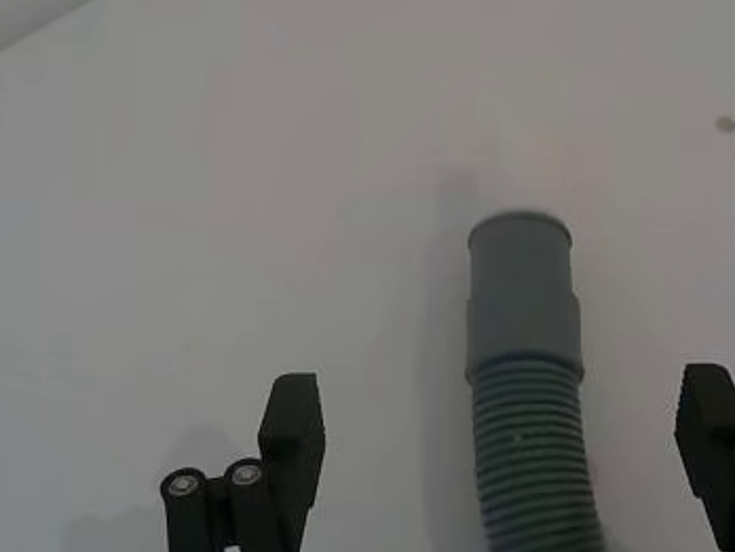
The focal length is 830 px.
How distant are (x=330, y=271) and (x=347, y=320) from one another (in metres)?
0.016

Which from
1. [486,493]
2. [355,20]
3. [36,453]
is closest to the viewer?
[486,493]

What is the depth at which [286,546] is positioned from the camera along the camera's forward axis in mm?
133

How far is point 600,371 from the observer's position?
20.2 cm

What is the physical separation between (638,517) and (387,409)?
0.213ft

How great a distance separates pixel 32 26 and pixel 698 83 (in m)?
0.222

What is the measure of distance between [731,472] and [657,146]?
0.406 ft

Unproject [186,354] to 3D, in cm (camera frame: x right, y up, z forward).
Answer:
(-4.6, -2.0, 22.0)

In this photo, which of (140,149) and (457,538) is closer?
(457,538)

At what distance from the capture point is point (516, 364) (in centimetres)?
17.4

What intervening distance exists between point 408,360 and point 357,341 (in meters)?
0.014

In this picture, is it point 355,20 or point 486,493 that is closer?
point 486,493

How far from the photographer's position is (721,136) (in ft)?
0.769

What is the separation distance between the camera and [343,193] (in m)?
0.241

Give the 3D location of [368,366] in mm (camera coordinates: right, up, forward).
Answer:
(1, -23, 211)

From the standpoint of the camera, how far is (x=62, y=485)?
0.670 feet

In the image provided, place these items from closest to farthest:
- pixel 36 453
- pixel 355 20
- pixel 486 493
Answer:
1. pixel 486 493
2. pixel 36 453
3. pixel 355 20

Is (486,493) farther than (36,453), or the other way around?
(36,453)

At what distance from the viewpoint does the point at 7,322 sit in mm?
228

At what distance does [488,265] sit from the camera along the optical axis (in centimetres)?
19.1

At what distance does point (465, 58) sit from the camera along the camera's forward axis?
0.262m

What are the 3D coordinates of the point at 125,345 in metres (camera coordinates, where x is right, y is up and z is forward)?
(-0.061, -0.018, 0.223)

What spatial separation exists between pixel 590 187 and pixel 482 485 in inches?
4.02
